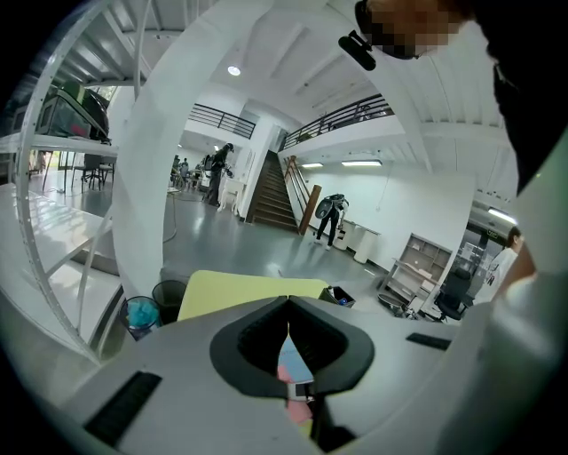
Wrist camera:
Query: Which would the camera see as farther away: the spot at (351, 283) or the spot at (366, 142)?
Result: The spot at (366, 142)
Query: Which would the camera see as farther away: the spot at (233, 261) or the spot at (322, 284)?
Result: The spot at (233, 261)
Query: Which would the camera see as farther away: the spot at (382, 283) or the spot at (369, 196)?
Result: The spot at (369, 196)
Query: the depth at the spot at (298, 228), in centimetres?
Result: 322 cm
